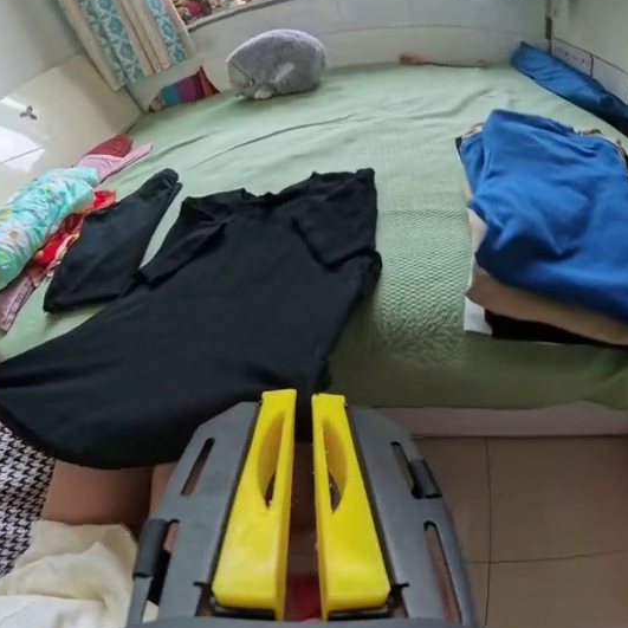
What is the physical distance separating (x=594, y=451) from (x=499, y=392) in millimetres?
591

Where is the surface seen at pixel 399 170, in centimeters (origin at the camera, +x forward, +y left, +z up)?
(63.8, -16.5, 29.2)

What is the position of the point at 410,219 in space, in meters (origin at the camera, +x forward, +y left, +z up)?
(0.536, -0.157, 0.161)

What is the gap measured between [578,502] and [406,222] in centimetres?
78.1

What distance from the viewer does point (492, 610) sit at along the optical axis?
1.524ft

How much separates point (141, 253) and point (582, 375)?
836 mm

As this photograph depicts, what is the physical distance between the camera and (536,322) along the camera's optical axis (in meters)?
0.33

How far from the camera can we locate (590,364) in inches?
13.59

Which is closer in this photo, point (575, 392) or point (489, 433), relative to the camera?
point (575, 392)

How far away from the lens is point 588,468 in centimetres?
61.6

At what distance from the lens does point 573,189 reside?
33.7 cm

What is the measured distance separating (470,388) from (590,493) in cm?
61.2

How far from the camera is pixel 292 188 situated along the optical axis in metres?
0.65

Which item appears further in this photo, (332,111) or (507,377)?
(332,111)

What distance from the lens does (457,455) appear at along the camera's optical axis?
0.73 meters

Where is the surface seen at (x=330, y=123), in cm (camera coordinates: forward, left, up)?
(92.0, -4.7, 56.4)

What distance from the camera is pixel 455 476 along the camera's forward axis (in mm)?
699

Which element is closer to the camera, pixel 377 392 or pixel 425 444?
pixel 377 392

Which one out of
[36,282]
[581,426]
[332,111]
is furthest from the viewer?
[332,111]

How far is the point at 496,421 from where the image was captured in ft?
2.16

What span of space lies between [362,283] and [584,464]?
779 millimetres

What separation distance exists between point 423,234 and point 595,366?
31.2 centimetres

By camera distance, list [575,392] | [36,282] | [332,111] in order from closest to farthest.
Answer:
[575,392]
[36,282]
[332,111]
